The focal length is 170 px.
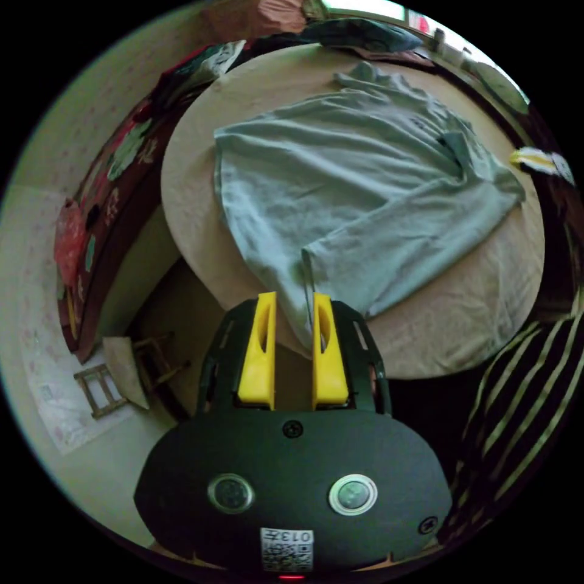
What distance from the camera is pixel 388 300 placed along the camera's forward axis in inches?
6.39

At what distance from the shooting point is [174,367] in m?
1.085

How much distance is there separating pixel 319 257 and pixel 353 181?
0.102 m

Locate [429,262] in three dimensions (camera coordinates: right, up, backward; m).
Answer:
(0.148, 0.037, -0.151)

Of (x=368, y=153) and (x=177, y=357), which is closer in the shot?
(x=368, y=153)

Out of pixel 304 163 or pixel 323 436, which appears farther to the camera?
pixel 304 163

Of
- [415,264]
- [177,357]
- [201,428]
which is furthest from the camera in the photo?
[177,357]

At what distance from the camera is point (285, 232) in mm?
179

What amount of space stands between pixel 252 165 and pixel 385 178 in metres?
0.166

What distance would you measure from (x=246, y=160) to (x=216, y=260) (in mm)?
142

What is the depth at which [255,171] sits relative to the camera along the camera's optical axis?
0.595ft

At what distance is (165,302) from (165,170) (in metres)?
1.145

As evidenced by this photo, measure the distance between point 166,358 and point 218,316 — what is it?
0.661 metres

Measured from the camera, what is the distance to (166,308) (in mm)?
1066

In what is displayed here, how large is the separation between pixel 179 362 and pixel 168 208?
1272 millimetres

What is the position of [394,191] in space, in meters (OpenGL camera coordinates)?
(0.115, 0.120, -0.156)

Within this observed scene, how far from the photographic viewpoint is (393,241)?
0.522 ft

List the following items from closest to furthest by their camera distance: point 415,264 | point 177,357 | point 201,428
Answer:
point 201,428
point 415,264
point 177,357

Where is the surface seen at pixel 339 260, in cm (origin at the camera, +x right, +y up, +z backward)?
(4.5, 3.5, -16.7)

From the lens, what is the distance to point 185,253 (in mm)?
208

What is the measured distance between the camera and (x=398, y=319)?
6.62 inches

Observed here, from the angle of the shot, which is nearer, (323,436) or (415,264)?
(323,436)

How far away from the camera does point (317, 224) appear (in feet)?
0.568
